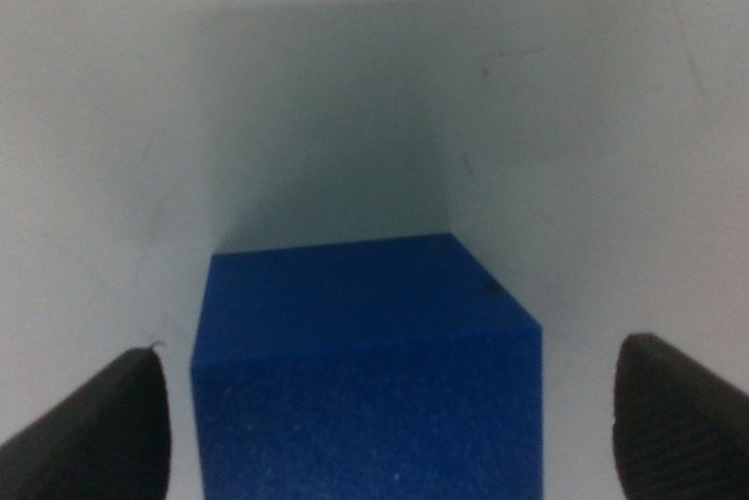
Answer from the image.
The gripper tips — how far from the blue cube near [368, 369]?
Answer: Estimated at 1.5 cm.
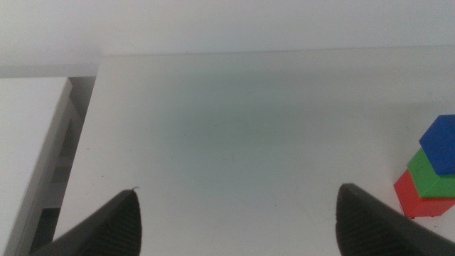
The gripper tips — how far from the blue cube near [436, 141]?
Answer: Estimated at 34.4 cm.
